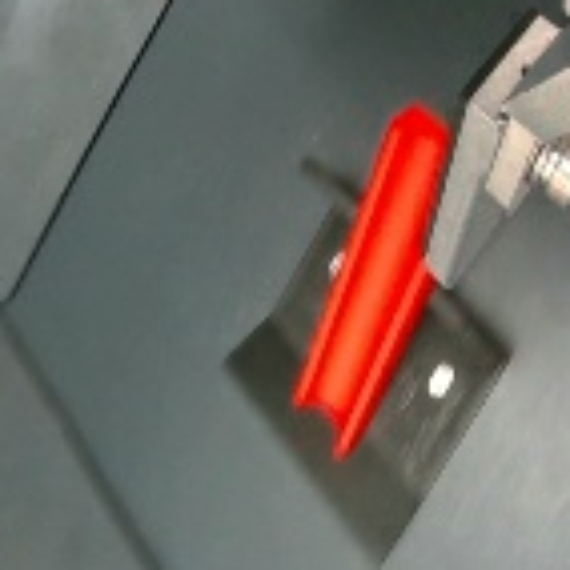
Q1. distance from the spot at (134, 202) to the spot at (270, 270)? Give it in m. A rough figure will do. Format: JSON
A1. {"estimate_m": 0.11}

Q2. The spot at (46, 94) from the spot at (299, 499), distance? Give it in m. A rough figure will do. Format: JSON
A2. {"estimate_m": 0.27}

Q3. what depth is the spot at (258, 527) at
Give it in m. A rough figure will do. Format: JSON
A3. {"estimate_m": 0.40}

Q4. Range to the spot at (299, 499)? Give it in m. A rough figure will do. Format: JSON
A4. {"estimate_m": 0.39}

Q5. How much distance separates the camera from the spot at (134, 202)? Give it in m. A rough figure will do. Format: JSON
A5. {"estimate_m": 0.44}

